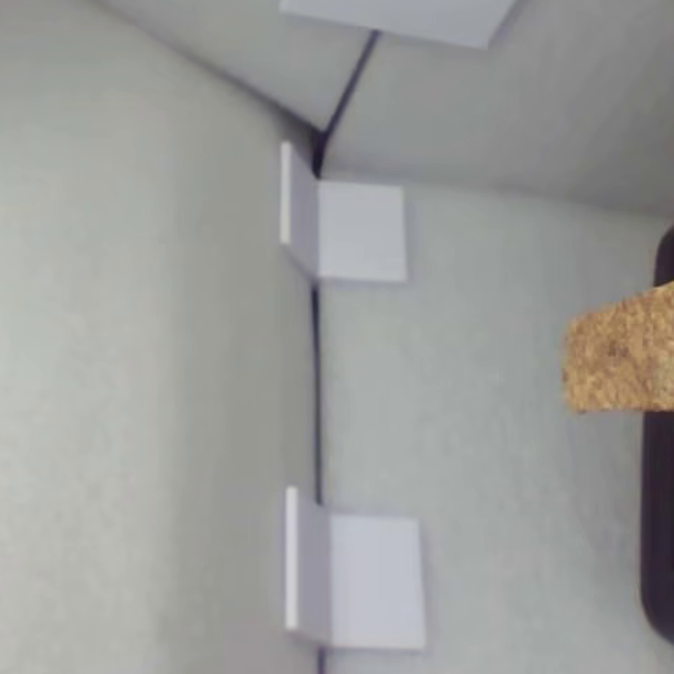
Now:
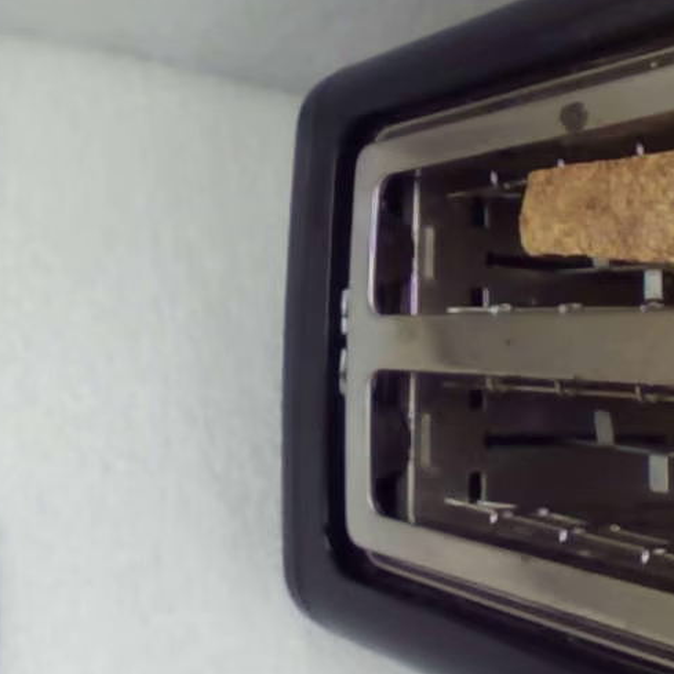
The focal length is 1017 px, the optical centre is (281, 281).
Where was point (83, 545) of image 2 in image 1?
[483, 559]
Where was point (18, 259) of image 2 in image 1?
[436, 348]
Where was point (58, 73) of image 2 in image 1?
[464, 208]
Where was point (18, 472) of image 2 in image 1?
[438, 501]
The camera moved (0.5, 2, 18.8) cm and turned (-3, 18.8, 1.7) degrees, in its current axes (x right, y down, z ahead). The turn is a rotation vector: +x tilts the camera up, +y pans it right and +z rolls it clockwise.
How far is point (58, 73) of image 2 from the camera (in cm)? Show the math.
Same point in image 1: (464, 208)
Lens distortion: small
Without the rotation = (464, 208) rotated by (3, -18.8, -1.7) degrees = (124, 154)
Shift in y = 154 − 73 = 81 px
Pixels from centre = 154 − 281 = -127 px
Depth = (focal length × move down − pixels from centre × move ahead) / shift = (1017 × 2 − (-127) × 18.8) / 81 = (2034 − (-2387.6)) / 81 = 4421.6 / 81 = 54.6 cm
